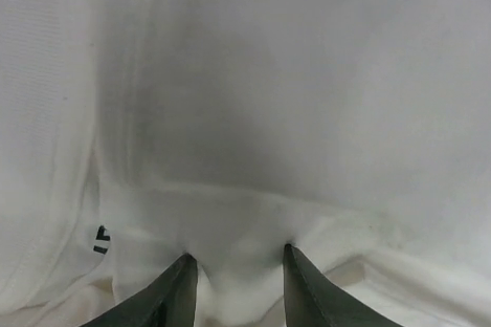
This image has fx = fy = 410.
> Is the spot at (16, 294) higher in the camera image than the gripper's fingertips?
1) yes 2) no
2
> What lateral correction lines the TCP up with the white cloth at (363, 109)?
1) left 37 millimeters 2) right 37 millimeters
2
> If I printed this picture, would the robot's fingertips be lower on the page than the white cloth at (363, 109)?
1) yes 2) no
1
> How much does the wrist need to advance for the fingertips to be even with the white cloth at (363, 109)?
18 millimeters
